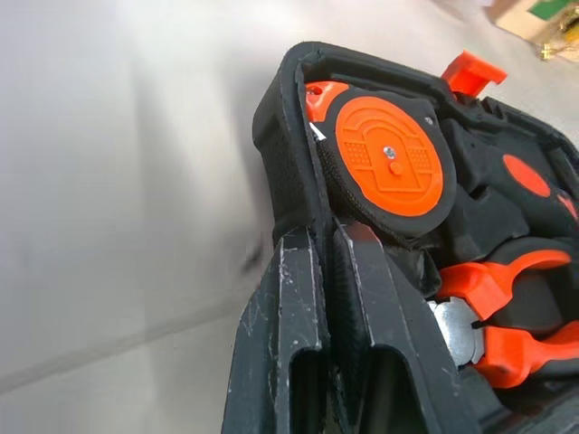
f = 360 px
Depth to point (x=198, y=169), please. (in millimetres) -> The camera is 119 mm from point (x=198, y=169).
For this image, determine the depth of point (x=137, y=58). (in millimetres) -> Roughly 129 mm from the viewpoint.
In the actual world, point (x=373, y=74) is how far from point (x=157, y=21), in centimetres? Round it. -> Looks like 9 cm.
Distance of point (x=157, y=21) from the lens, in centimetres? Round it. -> 14 cm or so.
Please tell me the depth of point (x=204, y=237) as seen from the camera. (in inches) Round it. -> Estimated at 4 in.
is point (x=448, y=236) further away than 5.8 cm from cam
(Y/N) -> Y
